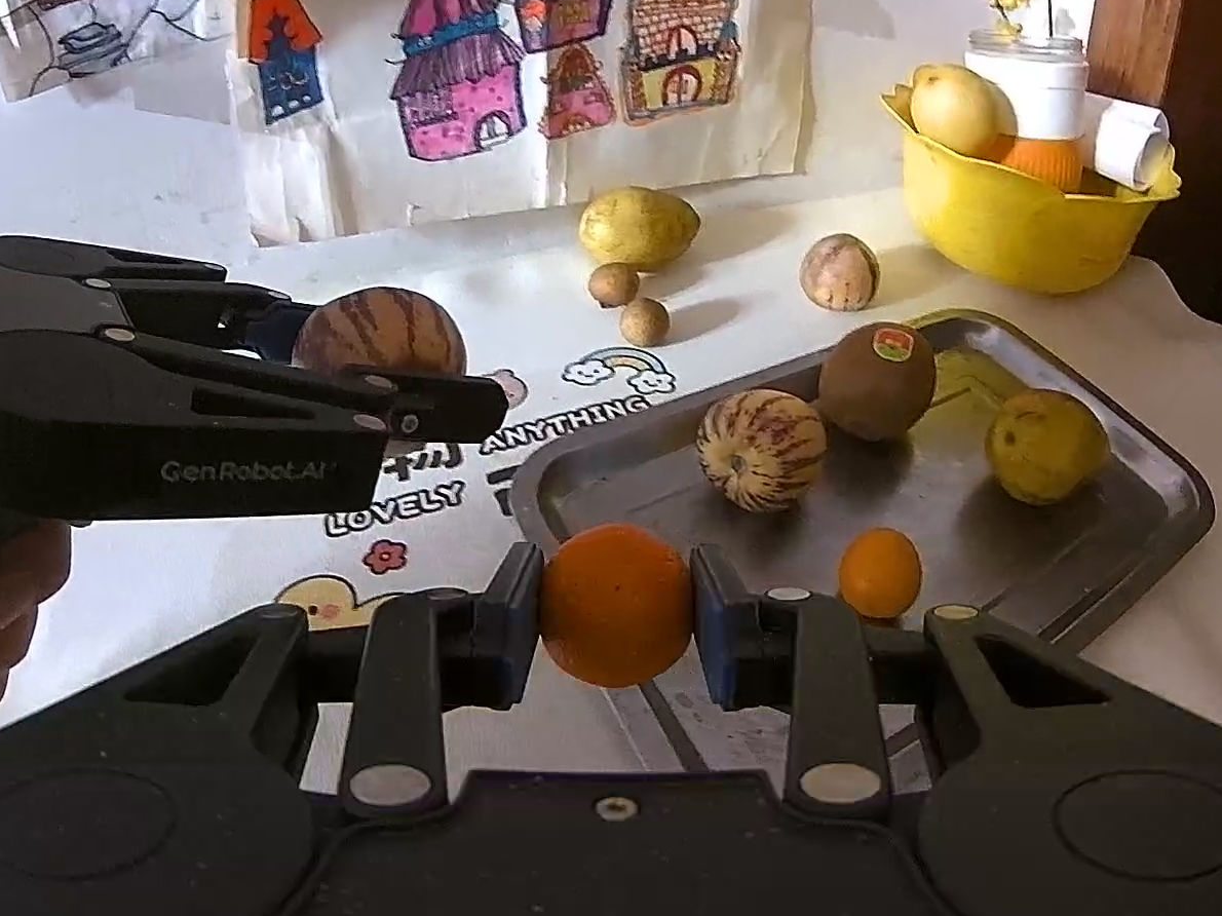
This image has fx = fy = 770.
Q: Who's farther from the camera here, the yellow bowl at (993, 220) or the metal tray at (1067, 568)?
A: the yellow bowl
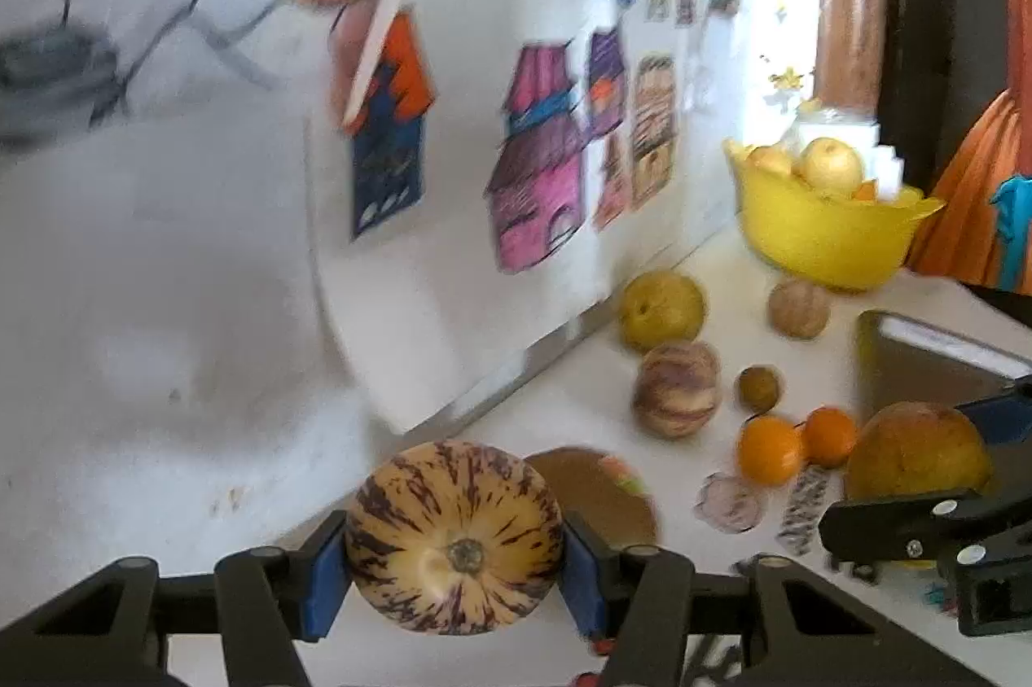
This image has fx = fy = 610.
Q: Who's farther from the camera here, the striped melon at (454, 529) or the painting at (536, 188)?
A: the painting
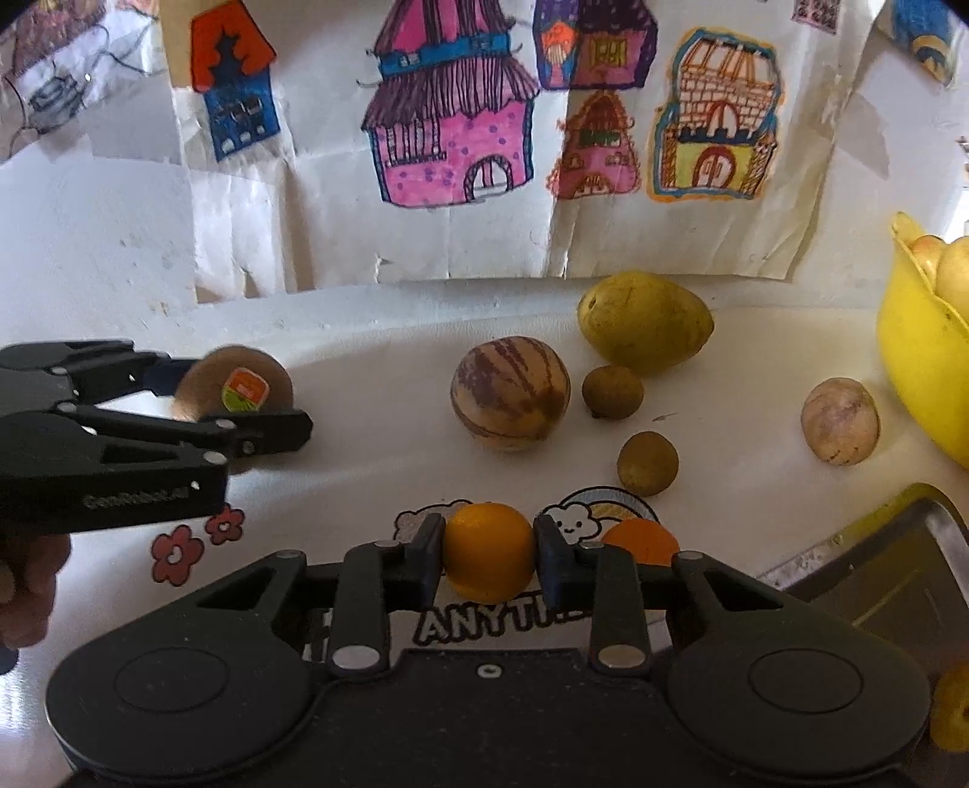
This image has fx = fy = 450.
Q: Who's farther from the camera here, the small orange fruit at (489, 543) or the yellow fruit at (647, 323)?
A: the yellow fruit
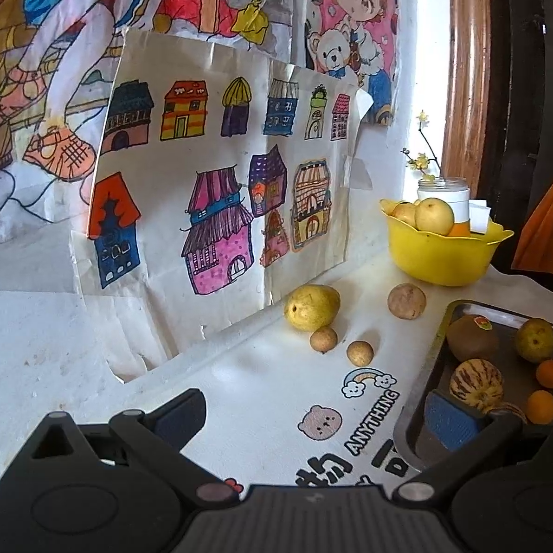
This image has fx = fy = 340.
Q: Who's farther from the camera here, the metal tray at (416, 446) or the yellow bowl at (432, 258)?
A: the yellow bowl
